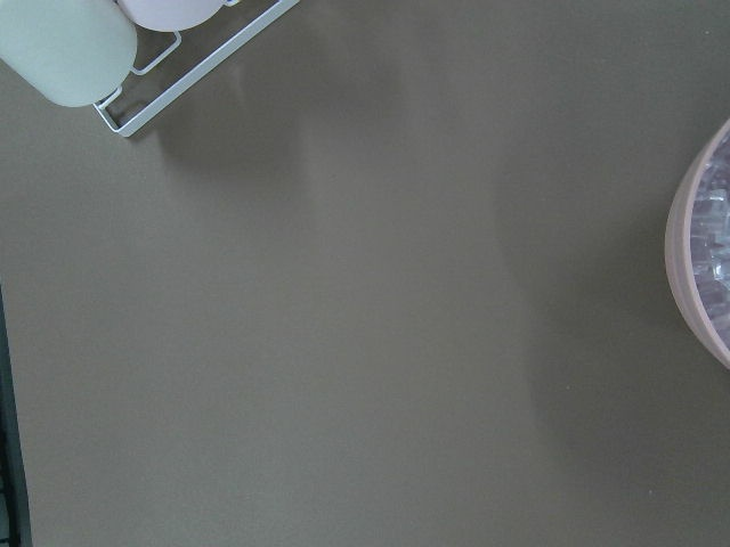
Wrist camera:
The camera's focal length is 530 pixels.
Question: Could you estimate how far pixel (204,238) is from the camera (cm)?
Answer: Roughly 41.2 cm.

Question: Guess how far pixel (292,41) is from the lens. Measure in cm.
Answer: Roughly 41.1 cm.

Question: How far back from the lens is pixel (519,474) (cm)?
Answer: Roughly 38.1 cm.

Question: Given pixel (105,27) and pixel (253,380), return the one farther from the camera.
Answer: Pixel (253,380).

Question: please estimate depth for pixel (471,313)
Measure in cm.
Answer: Roughly 38.9 cm.

Question: how about pixel (321,449), is it farther than 22 cm from the camera
Answer: Yes.

